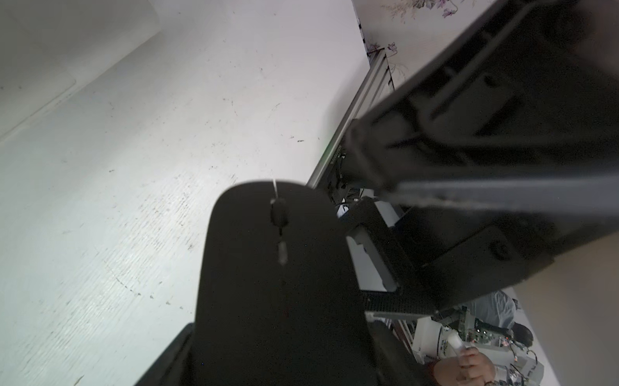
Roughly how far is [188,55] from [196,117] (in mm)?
54

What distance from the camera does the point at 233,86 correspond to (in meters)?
0.283

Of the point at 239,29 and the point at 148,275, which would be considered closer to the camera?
the point at 148,275

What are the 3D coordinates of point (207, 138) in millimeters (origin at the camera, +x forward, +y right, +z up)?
(262, -106, 54)

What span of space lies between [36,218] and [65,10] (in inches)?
5.20

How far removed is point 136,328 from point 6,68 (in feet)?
0.657

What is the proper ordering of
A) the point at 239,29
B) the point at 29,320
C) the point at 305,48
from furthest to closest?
the point at 305,48, the point at 239,29, the point at 29,320

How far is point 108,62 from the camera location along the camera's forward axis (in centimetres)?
18.1

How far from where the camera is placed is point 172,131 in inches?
9.11

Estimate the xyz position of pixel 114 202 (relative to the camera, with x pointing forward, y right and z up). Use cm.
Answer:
(19.9, -15.7, -0.7)

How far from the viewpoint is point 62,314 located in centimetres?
17.8

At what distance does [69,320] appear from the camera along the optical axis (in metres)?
0.181

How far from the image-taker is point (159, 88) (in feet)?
0.716

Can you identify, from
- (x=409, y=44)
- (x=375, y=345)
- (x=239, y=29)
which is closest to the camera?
(x=375, y=345)

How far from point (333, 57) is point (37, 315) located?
0.465 m

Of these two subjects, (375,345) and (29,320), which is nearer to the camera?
(375,345)

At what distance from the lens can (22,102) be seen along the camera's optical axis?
14.6 cm

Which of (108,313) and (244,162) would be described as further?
(244,162)

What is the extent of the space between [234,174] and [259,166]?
4.0cm

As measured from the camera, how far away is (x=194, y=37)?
0.792 ft

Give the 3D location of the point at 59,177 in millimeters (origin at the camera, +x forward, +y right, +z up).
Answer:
(169, -176, 10)

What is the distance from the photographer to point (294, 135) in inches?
14.90

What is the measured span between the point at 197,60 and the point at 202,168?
10.0 cm
